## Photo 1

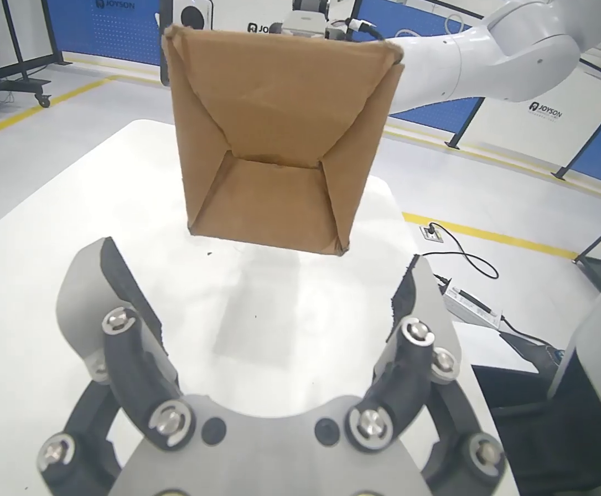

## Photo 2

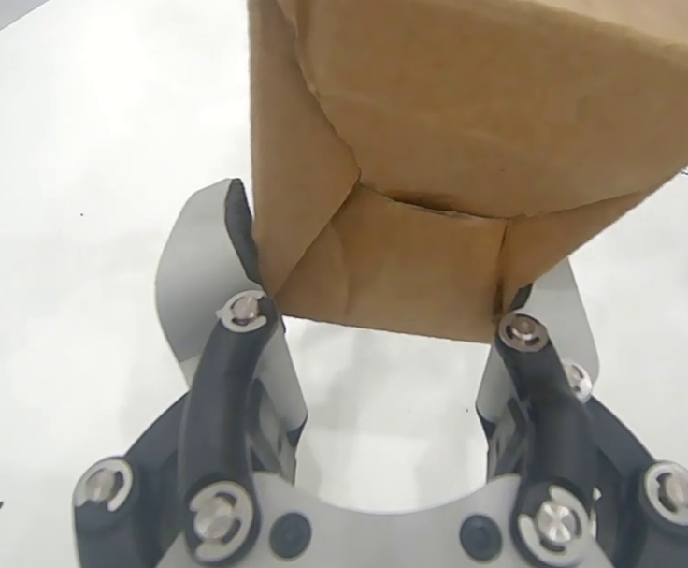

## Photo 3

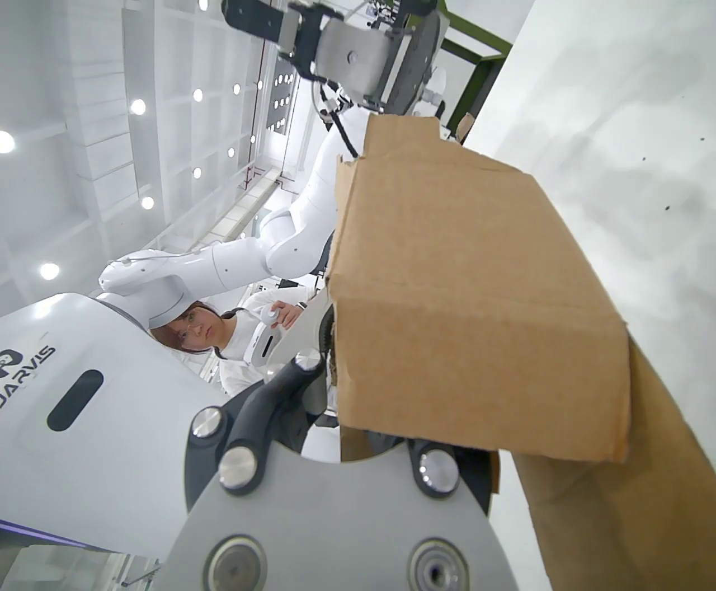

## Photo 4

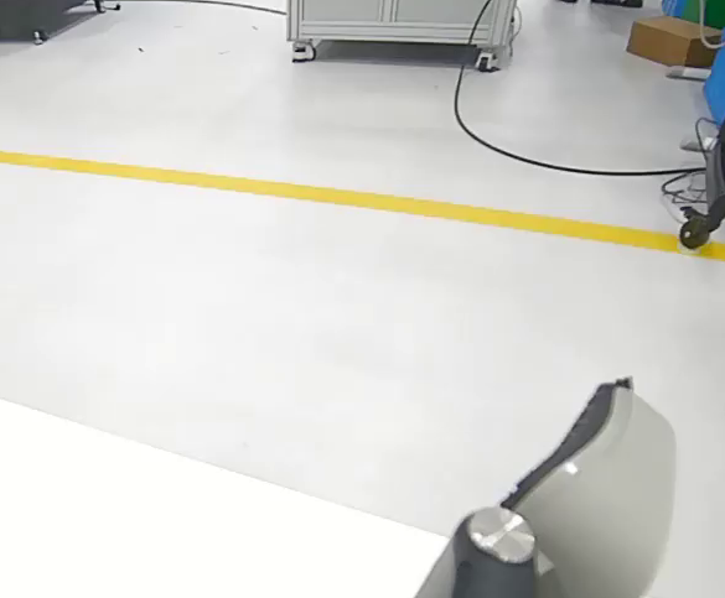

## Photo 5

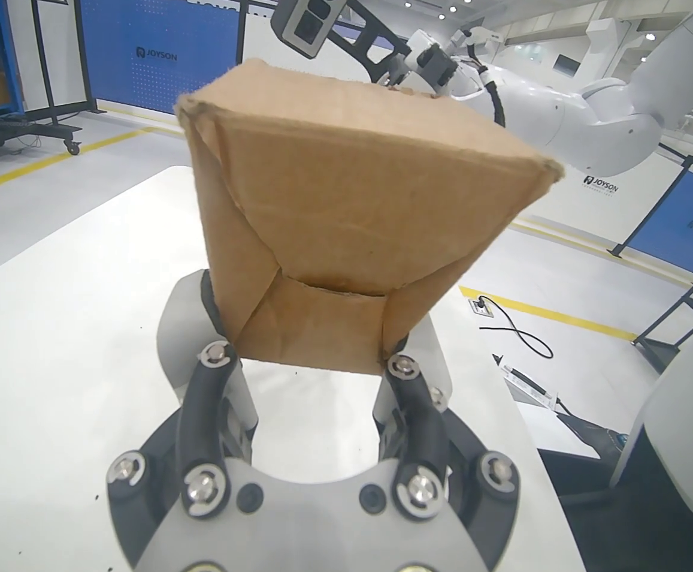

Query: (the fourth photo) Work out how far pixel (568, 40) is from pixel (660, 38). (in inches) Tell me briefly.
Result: Around 16 in.
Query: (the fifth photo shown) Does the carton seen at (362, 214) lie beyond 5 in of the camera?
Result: No
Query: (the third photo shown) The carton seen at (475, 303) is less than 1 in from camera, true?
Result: No
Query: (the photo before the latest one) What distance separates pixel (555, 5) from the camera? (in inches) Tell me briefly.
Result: Around 147 in.
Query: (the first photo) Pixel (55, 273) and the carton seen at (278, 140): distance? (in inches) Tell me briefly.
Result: About 12 in.
